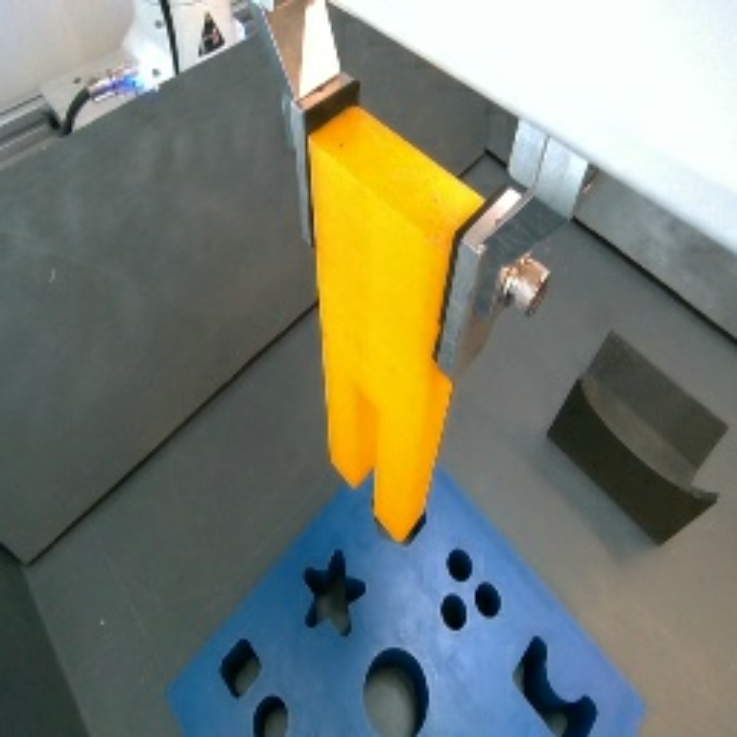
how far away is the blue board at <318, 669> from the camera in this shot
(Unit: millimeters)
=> 296 mm
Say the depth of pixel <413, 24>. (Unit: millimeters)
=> 83 mm
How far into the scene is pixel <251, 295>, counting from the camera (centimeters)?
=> 45.4 cm
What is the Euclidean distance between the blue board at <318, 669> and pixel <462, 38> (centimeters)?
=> 29.3 cm
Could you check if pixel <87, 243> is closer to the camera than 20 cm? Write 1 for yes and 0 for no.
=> 0
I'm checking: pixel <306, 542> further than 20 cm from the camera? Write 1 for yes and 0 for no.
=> 1
